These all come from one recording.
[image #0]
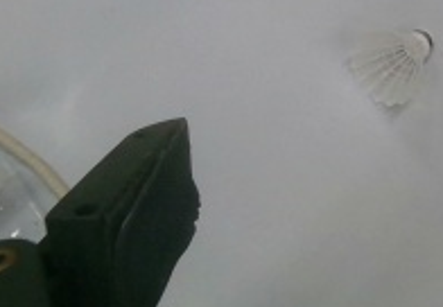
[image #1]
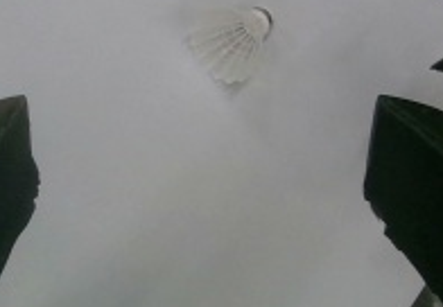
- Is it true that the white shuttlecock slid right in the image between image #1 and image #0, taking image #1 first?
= yes
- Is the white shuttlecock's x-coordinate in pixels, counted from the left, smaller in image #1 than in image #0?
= yes
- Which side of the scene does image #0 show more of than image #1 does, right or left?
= left
